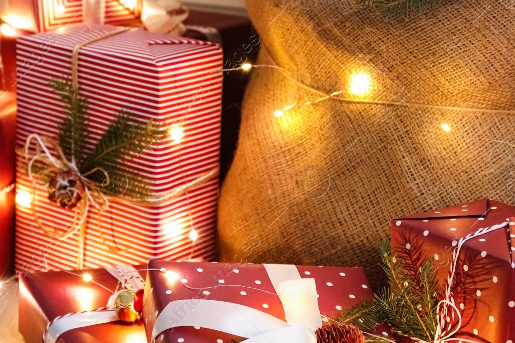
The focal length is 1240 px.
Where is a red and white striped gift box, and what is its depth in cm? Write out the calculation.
Location: (165, 163)
Edges: (118, 261), (132, 31)
Size in pixels = sqrt((132 - 118)^2 + (261 - 31)^2) = 230 px
Physical size: about 27.0 cm
Depth = focal length * physical size / size in pixels = 1240 * 27.0 / 230 = 145.6 cm
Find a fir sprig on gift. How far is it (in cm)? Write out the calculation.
Location: (105, 152)
Edges: (49, 81), (149, 190)
Size in pixels = sqrt((149 - 49)^2 + (190 - 81)^2) = 148 px
Physical size: about 16.8 cm
Depth = focal length * physical size / size in pixels = 1240 * 16.8 / 148 = 140.8 cm
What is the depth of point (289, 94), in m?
1.442
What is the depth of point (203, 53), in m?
1.440
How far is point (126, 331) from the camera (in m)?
1.296
